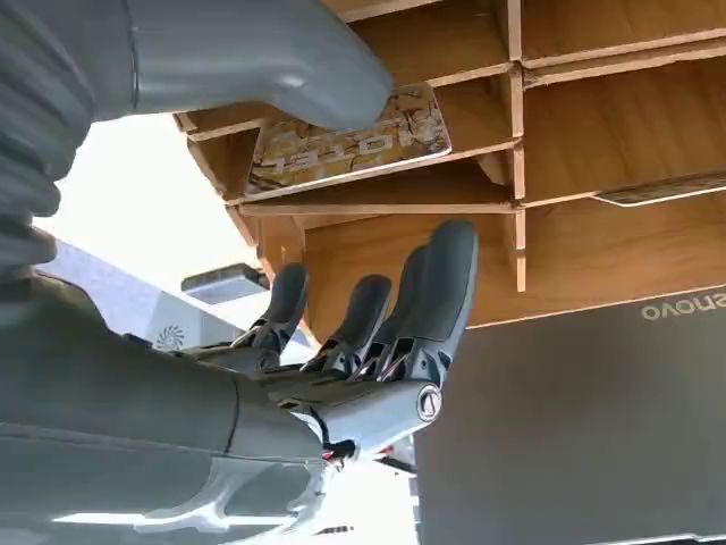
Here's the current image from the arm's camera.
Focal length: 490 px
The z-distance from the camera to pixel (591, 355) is 28.5 centimetres.
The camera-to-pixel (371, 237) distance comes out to 24.2 centimetres.
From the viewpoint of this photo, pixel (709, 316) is 27.7 centimetres away.
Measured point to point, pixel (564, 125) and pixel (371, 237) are 10.1 centimetres apart.
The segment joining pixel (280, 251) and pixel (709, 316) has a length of 25.2 centimetres.
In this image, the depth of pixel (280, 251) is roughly 21.6 centimetres.
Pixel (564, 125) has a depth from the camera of 18.9 centimetres.
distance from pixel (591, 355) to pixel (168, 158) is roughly 29.7 centimetres
